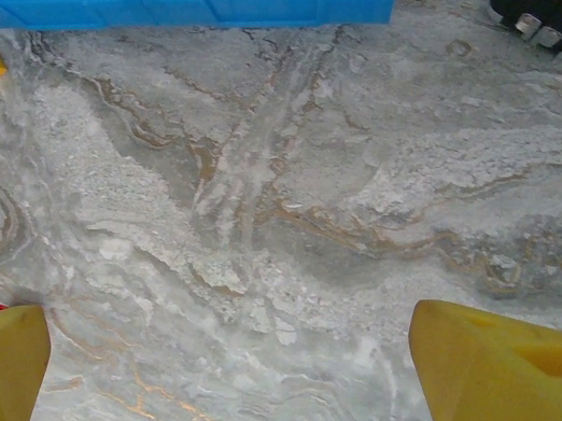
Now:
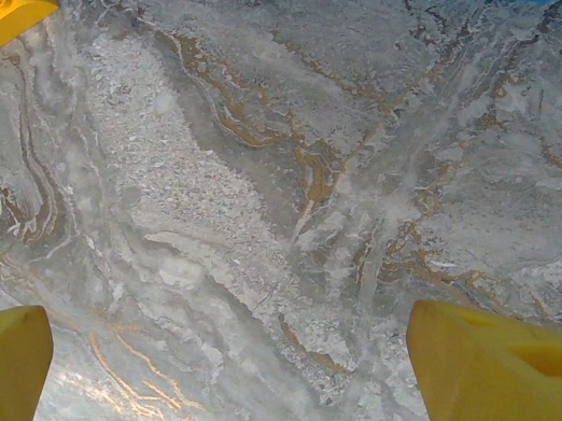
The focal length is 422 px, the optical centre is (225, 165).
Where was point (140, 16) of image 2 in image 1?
[69, 68]
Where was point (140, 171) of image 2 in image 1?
[79, 180]
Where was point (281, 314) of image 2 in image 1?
[190, 264]
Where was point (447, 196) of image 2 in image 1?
[291, 159]
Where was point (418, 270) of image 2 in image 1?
[278, 213]
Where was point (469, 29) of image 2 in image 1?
[292, 47]
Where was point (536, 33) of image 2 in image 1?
[332, 45]
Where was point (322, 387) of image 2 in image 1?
[224, 309]
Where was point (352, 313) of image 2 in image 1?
[239, 252]
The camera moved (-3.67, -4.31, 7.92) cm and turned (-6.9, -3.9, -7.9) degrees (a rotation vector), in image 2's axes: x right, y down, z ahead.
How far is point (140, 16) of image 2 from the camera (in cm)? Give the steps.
Match in image 1: (69, 68)
Lens distortion: small
With the camera's turn undone = (69, 68) rotated by (6.9, 3.9, 7.9) degrees = (114, -4)
Shift in x = 114 − 140 = -26 px
Pixels from centre = 114 − 225 = -111 px
Depth = (focal length × move right − pixels from centre × move ahead) ÷ shift = (422 × (-3.67) − (-111) × 7.92) ÷ (-26) = (-1548.74 − (-879.12)) ÷ (-26) = -669.62 ÷ (-26) = 25.8 cm
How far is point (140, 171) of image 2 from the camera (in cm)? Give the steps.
Match in image 1: (79, 180)
Lens distortion: small
With the camera's turn undone = (79, 180) rotated by (6.9, 3.9, 7.9) degrees = (112, 111)
Shift in y = 111 − 171 = -60 px
Pixels from centre = 111 − 165 = -54 px
Depth = (focal length × move down − pixels from centre × move ahead) ÷ shift = (422 × (-4.31) − (-54) × 7.92) ÷ (-60) = (-1818.82 − (-427.68)) ÷ (-60) = -1391.14 ÷ (-60) = 23.2 cm
